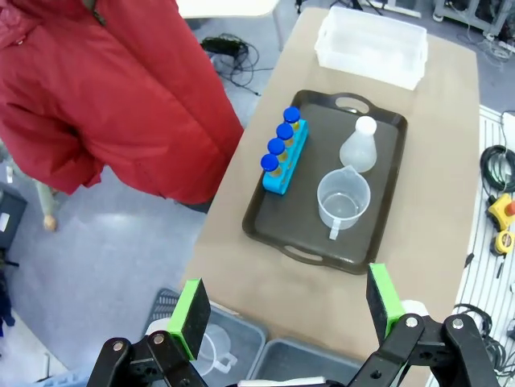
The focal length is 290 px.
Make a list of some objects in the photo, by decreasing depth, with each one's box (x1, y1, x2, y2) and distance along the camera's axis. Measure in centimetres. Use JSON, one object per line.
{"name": "black cable", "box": [201, 33, 274, 96], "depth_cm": 197.8}
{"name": "clear plastic container", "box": [315, 7, 428, 90], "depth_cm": 72.0}
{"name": "black cable", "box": [480, 110, 515, 196], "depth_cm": 68.2}
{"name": "dark brown tray", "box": [242, 90, 407, 274], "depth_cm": 62.5}
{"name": "clear plastic container", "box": [317, 166, 370, 240], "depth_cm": 62.3}
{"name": "blue tube rack", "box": [262, 119, 309, 195], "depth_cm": 60.0}
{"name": "yellow tape measure", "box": [490, 230, 515, 256], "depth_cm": 59.3}
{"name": "white plastic bottle", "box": [340, 116, 377, 173], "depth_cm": 56.5}
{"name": "gray plastic bin", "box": [145, 289, 267, 387], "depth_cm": 56.1}
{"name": "gray plastic bin", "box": [252, 339, 363, 385], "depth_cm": 53.6}
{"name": "clear plastic beaker", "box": [192, 324, 237, 377], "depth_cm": 46.5}

